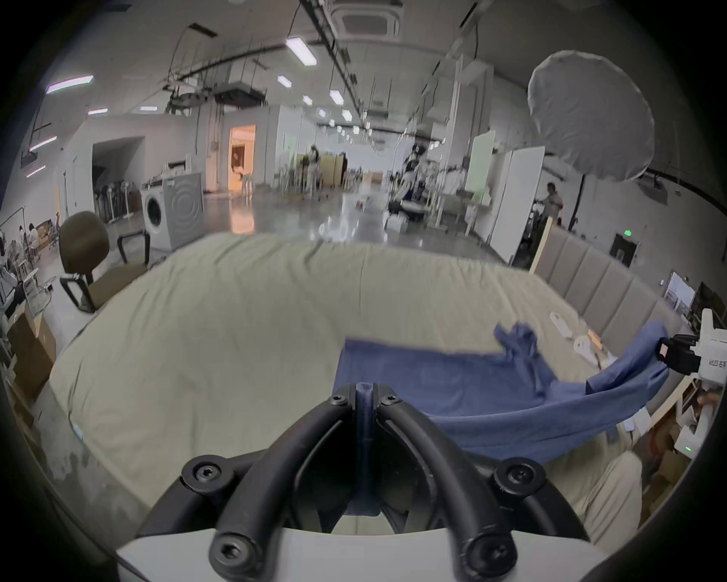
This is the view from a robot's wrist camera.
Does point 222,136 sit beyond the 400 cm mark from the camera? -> Yes.
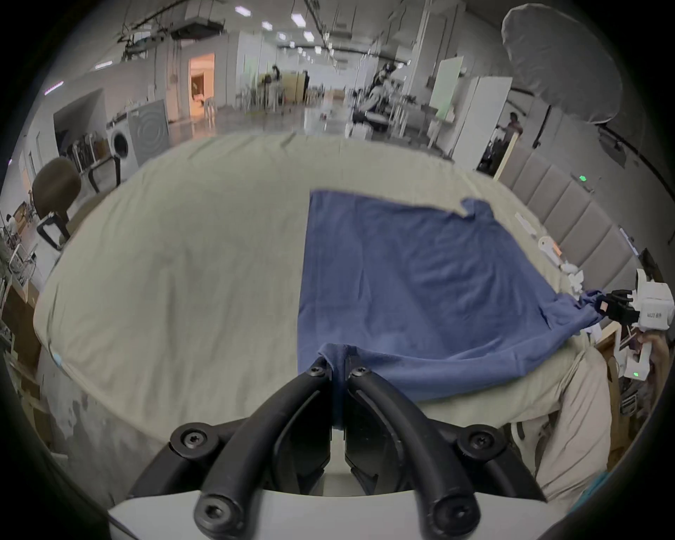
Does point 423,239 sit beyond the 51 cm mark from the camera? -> No.
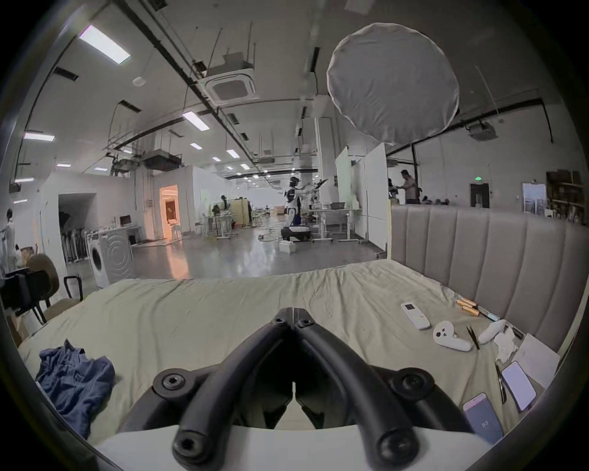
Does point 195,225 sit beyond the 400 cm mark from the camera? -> Yes.
